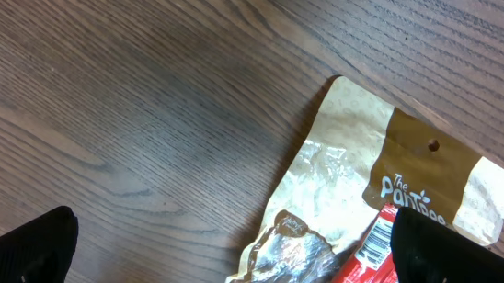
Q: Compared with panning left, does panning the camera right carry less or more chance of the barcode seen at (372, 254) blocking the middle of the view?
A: More.
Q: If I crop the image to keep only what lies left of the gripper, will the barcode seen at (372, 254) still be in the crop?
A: No.
